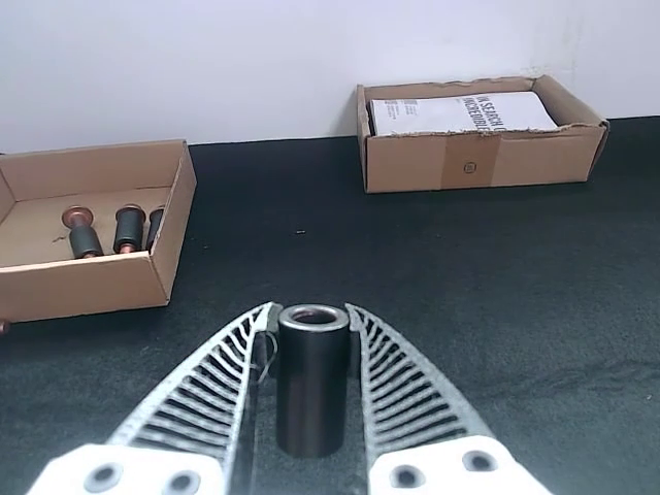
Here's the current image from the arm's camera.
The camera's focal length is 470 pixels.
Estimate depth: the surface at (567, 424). 22.6 cm
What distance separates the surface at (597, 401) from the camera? 23.4 cm
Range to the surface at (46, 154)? 38.9 cm
